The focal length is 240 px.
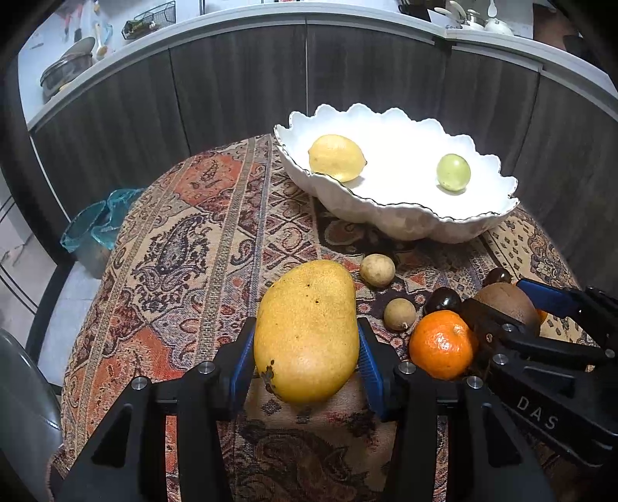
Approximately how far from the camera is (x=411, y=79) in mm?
530

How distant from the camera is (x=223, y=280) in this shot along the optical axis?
181mm

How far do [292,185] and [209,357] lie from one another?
207mm

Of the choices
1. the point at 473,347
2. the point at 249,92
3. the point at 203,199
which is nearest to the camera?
the point at 473,347

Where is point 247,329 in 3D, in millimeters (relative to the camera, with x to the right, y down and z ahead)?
(-27, 31, 103)

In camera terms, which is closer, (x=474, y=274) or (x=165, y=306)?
(x=165, y=306)

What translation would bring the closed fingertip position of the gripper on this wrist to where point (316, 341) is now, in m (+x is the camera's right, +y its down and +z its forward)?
(0.004, -0.005, -0.044)

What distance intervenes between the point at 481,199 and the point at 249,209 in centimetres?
27.6

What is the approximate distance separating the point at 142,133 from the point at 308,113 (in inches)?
22.62

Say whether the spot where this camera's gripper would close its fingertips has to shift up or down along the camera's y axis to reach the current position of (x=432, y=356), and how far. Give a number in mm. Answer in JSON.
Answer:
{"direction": "down", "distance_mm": 19}

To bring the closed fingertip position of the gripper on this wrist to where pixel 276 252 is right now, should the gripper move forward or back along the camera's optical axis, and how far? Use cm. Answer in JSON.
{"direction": "forward", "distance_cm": 7.2}

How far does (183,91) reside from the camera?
51.5 centimetres

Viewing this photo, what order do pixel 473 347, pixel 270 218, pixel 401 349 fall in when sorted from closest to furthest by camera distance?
pixel 473 347 < pixel 401 349 < pixel 270 218

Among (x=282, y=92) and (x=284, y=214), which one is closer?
(x=284, y=214)

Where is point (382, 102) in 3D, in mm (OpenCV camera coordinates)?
(240, -507, 601)

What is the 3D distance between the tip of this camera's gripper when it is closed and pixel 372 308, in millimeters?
61

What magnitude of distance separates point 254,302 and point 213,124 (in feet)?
2.291

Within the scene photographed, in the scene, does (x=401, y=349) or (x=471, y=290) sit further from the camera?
(x=471, y=290)

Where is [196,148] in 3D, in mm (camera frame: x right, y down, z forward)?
(-368, -385, 674)

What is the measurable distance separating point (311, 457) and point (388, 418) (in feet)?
0.242

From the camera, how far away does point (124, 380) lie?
0.393 ft

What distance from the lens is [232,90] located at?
1.791 ft

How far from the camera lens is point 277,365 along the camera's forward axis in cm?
8.3

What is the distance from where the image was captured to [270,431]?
0.111m

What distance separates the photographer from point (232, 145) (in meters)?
0.369

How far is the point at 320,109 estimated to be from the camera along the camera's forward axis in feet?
0.967

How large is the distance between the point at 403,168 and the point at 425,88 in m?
0.564
